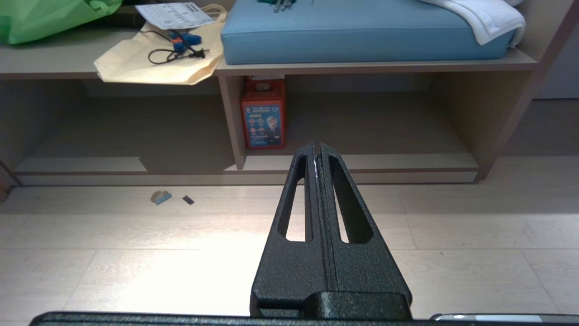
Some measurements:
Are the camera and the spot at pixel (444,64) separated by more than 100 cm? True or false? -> False
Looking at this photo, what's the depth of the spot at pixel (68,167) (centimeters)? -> 101.7 cm
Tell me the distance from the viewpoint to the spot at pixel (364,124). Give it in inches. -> 45.0 in
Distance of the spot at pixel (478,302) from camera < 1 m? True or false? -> True
